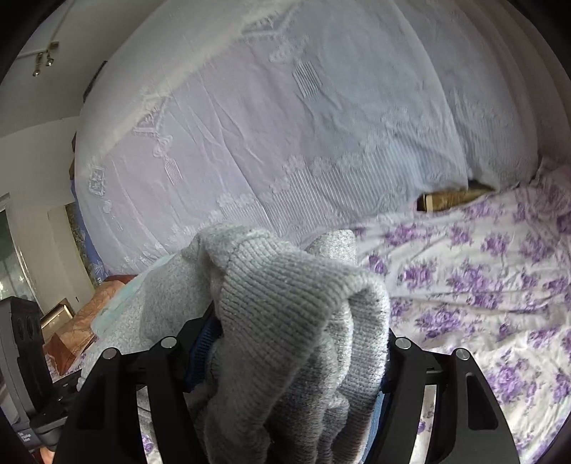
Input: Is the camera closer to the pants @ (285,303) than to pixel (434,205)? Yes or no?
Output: yes
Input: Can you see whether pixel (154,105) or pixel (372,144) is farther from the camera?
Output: pixel (154,105)
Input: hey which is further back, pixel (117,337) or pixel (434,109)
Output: pixel (434,109)
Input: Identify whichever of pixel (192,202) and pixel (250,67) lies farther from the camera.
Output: pixel (192,202)
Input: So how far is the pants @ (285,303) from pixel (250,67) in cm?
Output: 52.3 centimeters
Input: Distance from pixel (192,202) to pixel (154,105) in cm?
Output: 35.0 centimeters
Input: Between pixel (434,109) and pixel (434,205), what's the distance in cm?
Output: 18.2 centimeters
